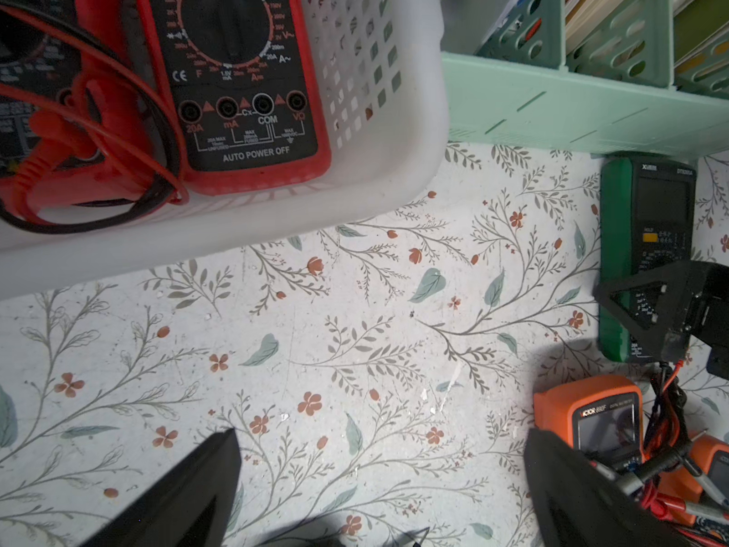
right of the claw: the red-cased black-faced multimeter located at x=230, y=52? (yes/no)
no

In gripper-forward terms, how far away is the red-cased black-faced multimeter located at x=230, y=52 from the tips? Give it in cm. Just the number.
13.6

Identify whether the end effector should move up or down in the wrist image to point at the red-cased black-faced multimeter located at x=230, y=52.
up

